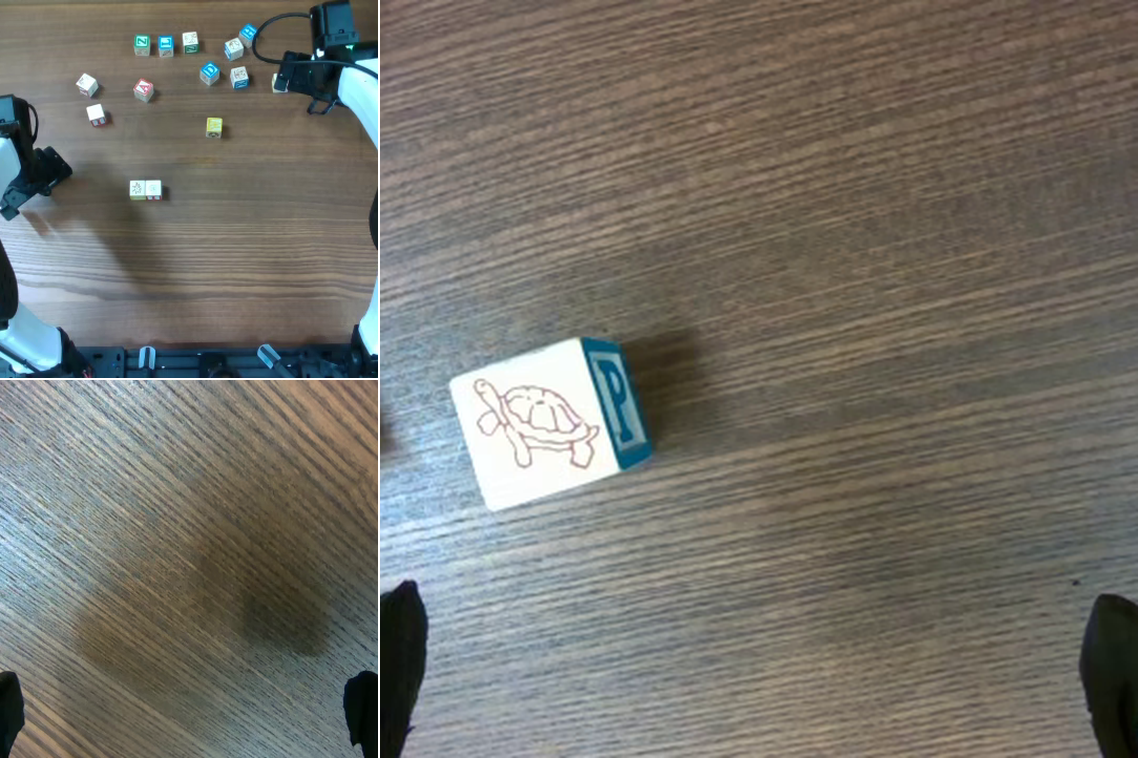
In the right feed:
### Give me the width of the turtle cube at pixel (545, 422), please. Measure in centimeters.
3.8 cm

### Can you tell how far the turtle cube at pixel (545, 422) is from the camera in centimeters?
14.2 cm

